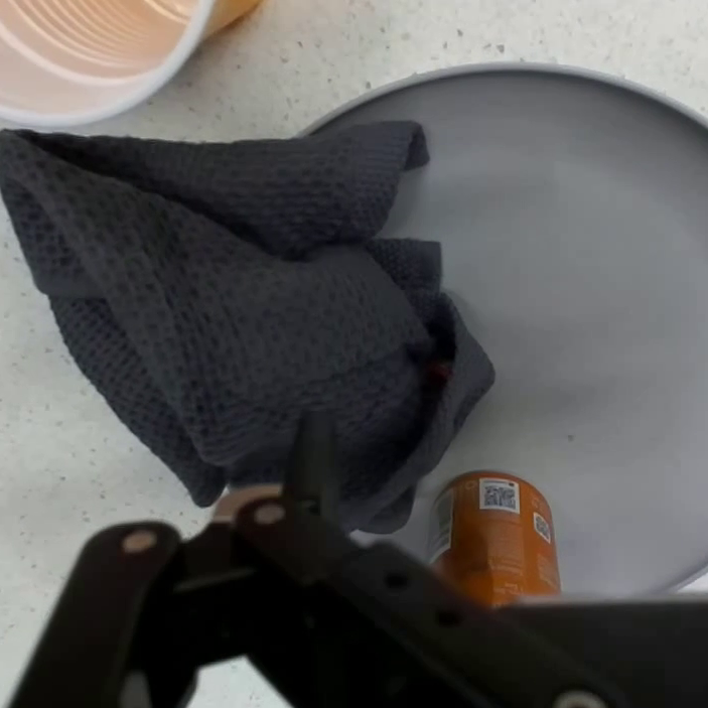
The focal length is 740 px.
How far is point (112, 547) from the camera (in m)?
0.104
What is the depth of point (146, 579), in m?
0.096
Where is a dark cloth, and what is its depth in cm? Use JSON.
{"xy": [230, 311], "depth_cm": 22.6}
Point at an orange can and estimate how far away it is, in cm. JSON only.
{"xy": [498, 543], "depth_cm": 29.9}
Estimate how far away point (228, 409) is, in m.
0.229
